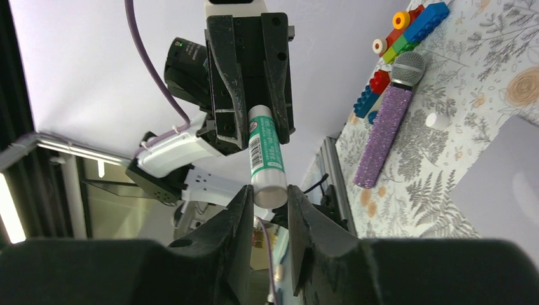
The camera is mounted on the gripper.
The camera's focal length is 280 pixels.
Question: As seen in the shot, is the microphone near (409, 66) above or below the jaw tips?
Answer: above

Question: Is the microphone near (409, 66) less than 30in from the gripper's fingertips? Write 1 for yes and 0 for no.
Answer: 1

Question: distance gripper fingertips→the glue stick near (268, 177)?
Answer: 1.1cm

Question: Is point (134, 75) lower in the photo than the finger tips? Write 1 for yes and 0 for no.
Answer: 0

